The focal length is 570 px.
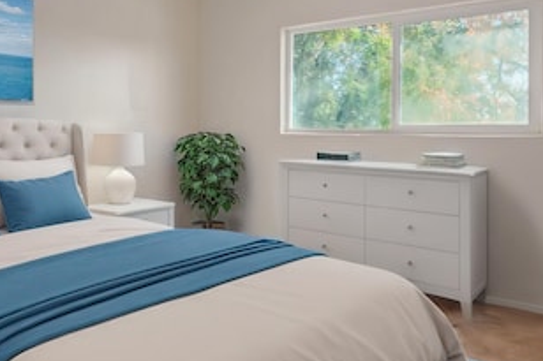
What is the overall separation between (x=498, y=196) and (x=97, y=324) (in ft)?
9.96

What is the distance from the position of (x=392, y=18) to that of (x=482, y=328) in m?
2.15

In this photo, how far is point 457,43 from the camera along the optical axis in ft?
13.4

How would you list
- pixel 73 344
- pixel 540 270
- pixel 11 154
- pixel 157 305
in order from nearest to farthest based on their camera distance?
pixel 73 344 < pixel 157 305 < pixel 11 154 < pixel 540 270

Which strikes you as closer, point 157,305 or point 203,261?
point 157,305

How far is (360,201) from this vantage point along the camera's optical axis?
156 inches

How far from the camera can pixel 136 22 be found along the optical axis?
4.36m

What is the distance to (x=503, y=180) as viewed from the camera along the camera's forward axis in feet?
12.9

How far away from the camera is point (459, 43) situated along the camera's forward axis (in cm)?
409

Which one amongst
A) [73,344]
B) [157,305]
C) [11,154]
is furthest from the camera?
[11,154]

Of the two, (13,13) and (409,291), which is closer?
(409,291)

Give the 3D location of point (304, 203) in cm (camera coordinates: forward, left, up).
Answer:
(422, -21, -15)

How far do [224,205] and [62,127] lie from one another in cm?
159

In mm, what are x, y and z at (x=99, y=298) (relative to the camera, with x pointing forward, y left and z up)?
(1791, 554, -380)

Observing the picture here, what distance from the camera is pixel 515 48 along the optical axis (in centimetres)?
391

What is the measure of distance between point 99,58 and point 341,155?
1900 mm

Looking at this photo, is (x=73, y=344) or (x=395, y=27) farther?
(x=395, y=27)

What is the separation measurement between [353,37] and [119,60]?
182 centimetres

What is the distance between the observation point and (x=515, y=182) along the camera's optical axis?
12.8 feet

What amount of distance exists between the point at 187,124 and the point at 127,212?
154 centimetres

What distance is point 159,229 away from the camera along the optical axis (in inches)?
116

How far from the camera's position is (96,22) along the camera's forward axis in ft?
13.1

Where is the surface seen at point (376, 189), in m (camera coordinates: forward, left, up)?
(3.91, -0.65, -0.04)
